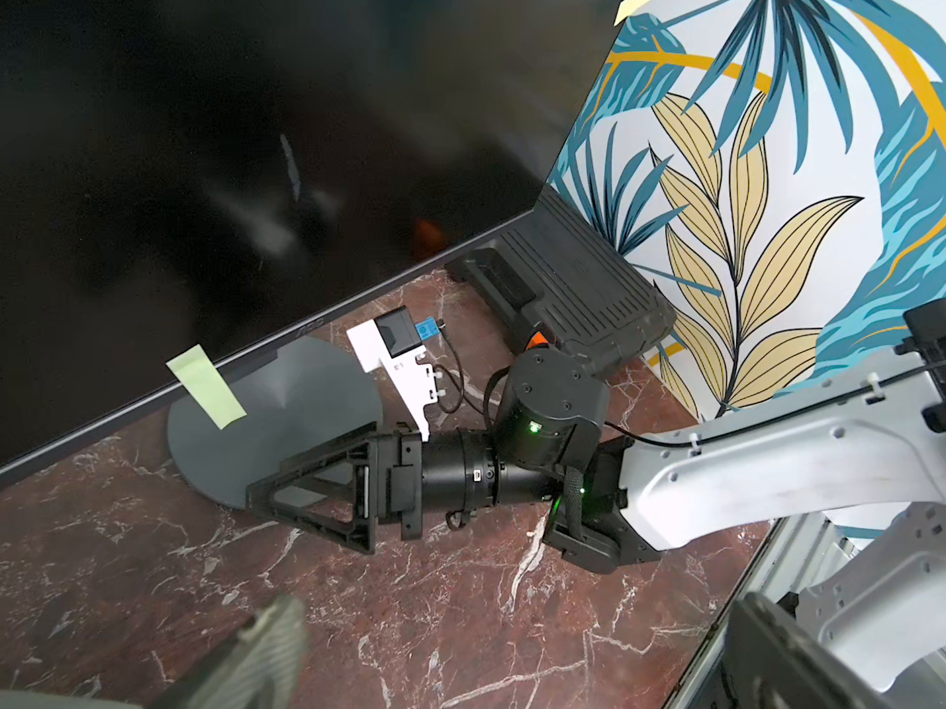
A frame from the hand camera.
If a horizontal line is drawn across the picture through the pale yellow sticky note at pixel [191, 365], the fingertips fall below it.
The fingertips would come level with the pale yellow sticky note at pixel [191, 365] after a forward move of 17.9 centimetres.
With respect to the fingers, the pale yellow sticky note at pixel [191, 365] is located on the left.
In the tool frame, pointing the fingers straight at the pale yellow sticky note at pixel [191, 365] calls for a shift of 19.7 centimetres to the left and 3.8 centimetres down.
